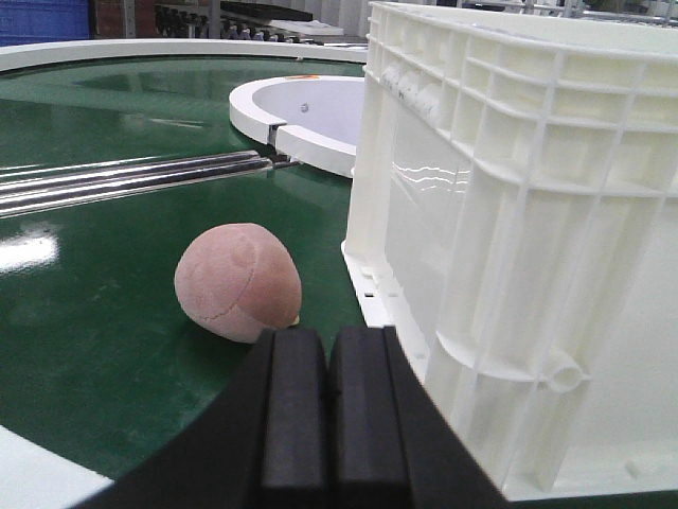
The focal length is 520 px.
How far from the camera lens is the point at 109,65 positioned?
126.3cm

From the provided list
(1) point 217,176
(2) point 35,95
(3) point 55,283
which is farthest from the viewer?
(2) point 35,95

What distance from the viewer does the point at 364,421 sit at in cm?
8.1

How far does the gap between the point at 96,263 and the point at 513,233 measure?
13.54 inches

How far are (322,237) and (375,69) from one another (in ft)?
0.583

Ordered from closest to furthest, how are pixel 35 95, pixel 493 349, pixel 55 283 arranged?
1. pixel 493 349
2. pixel 55 283
3. pixel 35 95

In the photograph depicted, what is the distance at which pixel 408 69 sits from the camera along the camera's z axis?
0.332 meters

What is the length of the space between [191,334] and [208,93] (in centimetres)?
80.3

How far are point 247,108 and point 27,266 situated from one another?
19.02 inches

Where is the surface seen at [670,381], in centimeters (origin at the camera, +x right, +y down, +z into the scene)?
(17.1, 7.4, 26.2)

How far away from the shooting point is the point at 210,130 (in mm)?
838

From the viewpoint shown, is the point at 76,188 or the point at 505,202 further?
the point at 76,188

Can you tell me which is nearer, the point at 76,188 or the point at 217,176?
the point at 76,188

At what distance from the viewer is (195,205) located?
0.554 meters

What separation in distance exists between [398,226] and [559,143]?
0.189 m

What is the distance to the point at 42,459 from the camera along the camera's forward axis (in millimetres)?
236

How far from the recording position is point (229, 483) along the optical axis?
2.58 inches

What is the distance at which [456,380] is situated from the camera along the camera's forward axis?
0.825 feet

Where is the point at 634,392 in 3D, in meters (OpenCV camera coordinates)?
(0.154, 0.080, 0.264)

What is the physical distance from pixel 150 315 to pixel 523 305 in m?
0.257

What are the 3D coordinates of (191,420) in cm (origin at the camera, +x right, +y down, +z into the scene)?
(-7.2, 10.3, 28.9)

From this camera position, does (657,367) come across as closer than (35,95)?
Yes

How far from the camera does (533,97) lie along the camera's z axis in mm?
193
